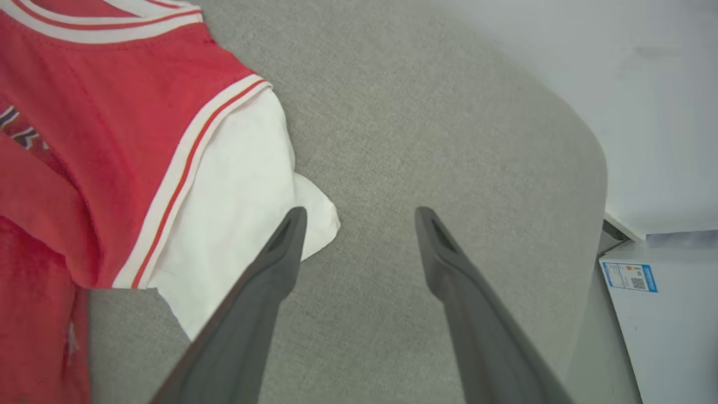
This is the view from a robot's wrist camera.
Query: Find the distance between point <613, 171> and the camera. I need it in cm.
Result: Roughly 59.7 cm.
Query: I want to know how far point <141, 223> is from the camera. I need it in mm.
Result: The camera is 168 mm from point <141, 223>.
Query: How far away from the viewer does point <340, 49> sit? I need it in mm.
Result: It's roughly 240 mm from the lens.
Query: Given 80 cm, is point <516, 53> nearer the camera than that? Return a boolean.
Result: true
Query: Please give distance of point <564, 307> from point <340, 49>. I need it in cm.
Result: It comes to 33.5 cm.
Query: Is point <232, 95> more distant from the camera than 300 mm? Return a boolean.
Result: false
